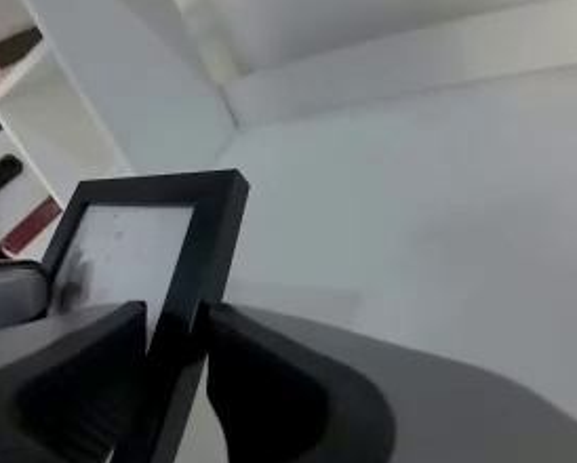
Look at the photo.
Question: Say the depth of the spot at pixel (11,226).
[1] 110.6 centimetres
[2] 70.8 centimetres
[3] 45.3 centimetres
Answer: 2

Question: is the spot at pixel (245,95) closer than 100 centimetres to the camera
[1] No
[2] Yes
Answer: 2

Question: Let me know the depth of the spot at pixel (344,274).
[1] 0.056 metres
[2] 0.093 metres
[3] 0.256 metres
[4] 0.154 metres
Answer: 3

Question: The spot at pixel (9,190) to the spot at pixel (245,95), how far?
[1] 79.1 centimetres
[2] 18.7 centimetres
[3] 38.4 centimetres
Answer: 1

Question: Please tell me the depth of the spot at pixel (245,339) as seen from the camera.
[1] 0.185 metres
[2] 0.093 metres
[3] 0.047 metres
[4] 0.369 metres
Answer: 2

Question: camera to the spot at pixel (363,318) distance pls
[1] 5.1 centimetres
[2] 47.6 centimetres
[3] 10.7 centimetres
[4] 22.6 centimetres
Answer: 4

